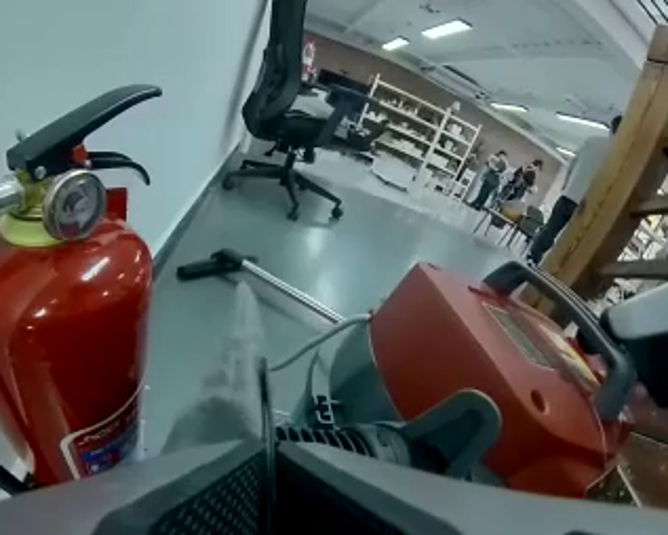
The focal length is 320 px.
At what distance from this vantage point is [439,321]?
0.189 meters

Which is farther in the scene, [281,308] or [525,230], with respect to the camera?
[525,230]

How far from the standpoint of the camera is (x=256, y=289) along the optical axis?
0.848m

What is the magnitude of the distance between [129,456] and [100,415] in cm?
8.8

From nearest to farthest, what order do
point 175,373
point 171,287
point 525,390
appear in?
1. point 525,390
2. point 175,373
3. point 171,287

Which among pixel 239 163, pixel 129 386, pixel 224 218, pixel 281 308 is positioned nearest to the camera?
pixel 129 386

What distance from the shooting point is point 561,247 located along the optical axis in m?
0.974

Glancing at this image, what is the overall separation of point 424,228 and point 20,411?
2.597 metres

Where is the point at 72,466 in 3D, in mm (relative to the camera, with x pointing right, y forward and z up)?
(-180, 152, -143)

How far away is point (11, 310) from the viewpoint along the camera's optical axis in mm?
98

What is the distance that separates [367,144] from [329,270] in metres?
0.713

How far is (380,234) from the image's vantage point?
1.822 metres

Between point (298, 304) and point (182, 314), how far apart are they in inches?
12.87

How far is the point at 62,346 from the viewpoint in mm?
119

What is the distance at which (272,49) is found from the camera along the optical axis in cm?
125.3

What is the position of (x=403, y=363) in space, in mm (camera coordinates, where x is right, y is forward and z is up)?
(45, 198, -60)

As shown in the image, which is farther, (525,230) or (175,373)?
(525,230)

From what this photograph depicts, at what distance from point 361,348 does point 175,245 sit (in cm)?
79.3

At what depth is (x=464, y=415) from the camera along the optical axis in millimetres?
127

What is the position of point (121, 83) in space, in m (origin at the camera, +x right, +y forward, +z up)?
(-0.246, 0.303, 0.232)

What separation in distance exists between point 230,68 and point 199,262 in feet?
2.381

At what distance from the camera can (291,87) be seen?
123.9cm

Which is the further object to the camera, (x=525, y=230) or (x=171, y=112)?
(x=525, y=230)
